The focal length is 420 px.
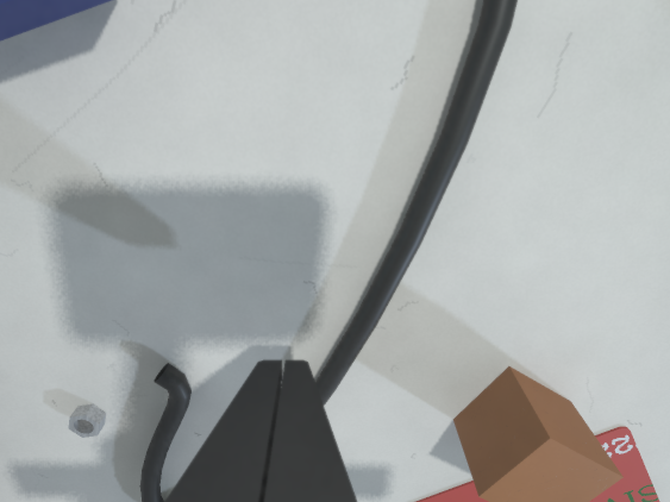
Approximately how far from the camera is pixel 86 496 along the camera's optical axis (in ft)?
0.527

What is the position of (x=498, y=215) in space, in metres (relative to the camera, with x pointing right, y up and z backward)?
(0.044, 0.009, -0.112)

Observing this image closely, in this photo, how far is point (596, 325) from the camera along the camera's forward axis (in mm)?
127

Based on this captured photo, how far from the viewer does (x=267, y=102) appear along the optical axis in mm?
99

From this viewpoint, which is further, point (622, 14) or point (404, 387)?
point (404, 387)

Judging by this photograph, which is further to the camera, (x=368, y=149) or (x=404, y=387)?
(x=404, y=387)

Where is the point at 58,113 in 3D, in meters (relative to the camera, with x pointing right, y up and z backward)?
(-0.067, 0.033, -0.100)

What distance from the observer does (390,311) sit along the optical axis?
0.125m

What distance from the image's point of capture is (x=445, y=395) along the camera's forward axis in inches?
5.47

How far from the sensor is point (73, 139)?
4.05 inches

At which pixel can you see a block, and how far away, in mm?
(532, 450), 111 mm

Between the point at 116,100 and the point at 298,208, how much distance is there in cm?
5.1

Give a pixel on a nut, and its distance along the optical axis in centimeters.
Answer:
(85, 425), 14.1 centimeters

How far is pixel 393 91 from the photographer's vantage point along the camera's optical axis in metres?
0.099

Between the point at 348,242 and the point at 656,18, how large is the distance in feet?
0.282

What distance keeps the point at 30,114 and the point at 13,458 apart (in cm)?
12.9

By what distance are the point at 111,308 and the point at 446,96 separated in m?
0.111

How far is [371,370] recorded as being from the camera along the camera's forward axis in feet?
0.441
